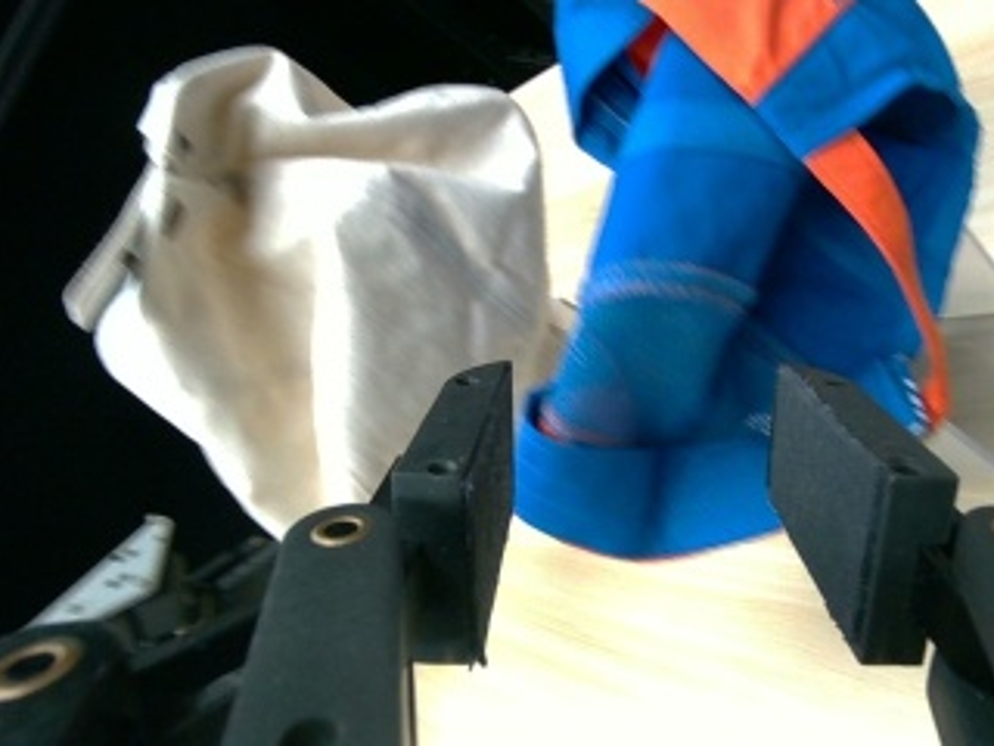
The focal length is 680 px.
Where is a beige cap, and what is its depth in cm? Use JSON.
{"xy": [318, 265], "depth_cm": 22.3}
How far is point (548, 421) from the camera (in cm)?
16.2
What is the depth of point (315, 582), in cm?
6.1
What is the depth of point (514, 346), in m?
0.264
